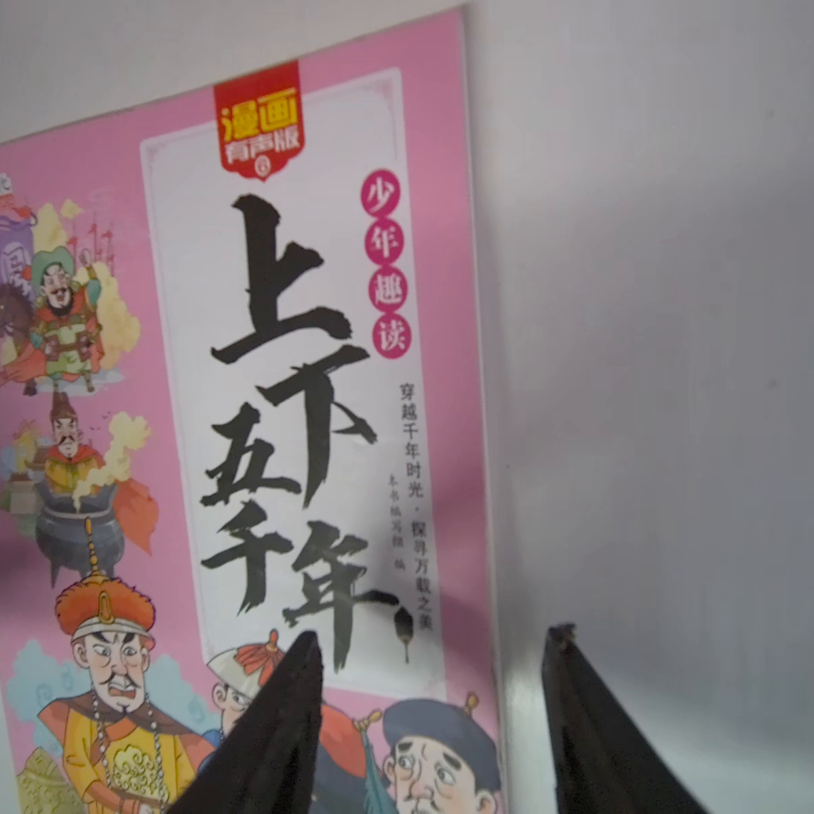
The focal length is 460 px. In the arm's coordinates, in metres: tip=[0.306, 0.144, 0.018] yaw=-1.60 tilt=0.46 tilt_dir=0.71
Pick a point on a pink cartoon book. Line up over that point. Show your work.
Pink cartoon book: at (205, 261)
Going straight down, the gripper lands at: (447, 622)
Error right in the picture ≈ -0.064 m
Error up in the picture ≈ 0.079 m
Picture right, in the arm's axes = (cos(yaw), sin(yaw)) = (cos(-1.60), sin(-1.60)) = (-0.029, -1.000)
Picture up, in the arm's axes = (-sin(yaw), cos(yaw)) = (1.000, -0.029)
Move = error right · picture right + error up · picture up = -0.064 · (-0.029, -1.000) + 0.079 · (1.000, -0.029) = (0.081, 0.062) m
Goal = tip + move = (0.306, 0.144) + (0.081, 0.062) = (0.387, 0.206) m
Length of the move = √(0.081² + 0.062²) = 0.102 m
Lined up before moving (within 0.02 m)? 0.102 ≥ 0.02, so no
